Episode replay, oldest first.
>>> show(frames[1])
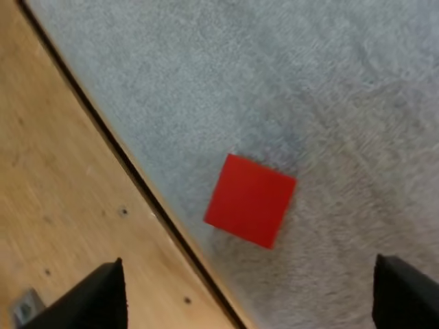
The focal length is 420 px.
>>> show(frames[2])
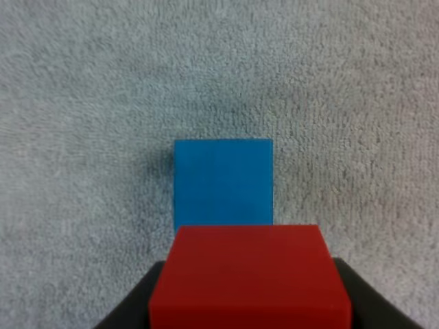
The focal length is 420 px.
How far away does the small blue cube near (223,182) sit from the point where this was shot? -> about 17.0 centimeters
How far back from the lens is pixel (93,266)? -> about 20.8 centimeters
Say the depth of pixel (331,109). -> about 21.0 centimeters
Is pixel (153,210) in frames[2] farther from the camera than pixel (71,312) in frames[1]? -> yep
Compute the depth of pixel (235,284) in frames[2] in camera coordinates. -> about 8.8 centimeters
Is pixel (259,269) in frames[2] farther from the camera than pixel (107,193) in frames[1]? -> nope
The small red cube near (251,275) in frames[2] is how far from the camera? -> about 9.2 centimeters
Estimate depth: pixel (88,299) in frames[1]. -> about 8.8 centimeters
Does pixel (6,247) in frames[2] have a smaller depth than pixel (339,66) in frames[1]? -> yep
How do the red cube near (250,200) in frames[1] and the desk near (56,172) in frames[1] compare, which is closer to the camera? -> the red cube
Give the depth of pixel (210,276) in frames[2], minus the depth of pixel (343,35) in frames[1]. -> -15.8 centimeters
